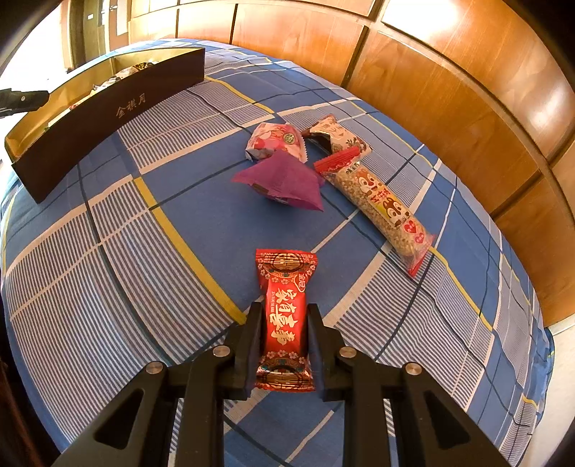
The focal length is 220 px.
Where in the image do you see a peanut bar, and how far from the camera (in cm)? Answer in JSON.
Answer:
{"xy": [381, 205], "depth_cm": 15.4}

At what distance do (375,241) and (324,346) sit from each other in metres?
0.109

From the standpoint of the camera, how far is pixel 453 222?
20.5cm

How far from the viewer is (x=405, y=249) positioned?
14.9cm

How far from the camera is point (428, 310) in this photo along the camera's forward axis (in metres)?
0.146

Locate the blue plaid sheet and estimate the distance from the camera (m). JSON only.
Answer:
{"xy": [107, 252], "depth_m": 0.111}

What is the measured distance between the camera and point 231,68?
0.268 m

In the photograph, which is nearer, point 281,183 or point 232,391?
point 232,391

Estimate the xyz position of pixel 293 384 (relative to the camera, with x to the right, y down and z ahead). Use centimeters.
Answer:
(0.5, 6.5, 9.4)

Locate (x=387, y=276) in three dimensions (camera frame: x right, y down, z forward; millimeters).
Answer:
(78, 19, 152)

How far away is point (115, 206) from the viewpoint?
12.6 centimetres

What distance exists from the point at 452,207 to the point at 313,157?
194 mm

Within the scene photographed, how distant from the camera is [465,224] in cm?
21.3

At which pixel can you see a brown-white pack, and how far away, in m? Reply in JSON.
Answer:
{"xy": [331, 133], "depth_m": 0.178}

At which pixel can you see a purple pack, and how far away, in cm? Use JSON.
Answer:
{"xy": [284, 183], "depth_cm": 12.9}

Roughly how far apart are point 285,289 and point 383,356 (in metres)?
0.081

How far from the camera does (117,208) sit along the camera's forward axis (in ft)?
0.411

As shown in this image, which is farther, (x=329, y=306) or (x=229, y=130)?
(x=229, y=130)

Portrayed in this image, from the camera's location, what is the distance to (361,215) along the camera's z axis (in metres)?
0.173

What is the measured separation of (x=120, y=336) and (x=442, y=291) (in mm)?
241

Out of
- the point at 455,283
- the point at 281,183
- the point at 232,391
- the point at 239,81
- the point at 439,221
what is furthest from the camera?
the point at 239,81

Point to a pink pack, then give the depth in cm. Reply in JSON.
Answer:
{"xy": [275, 144], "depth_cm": 15.7}

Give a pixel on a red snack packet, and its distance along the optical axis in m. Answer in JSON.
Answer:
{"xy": [286, 316], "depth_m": 0.106}
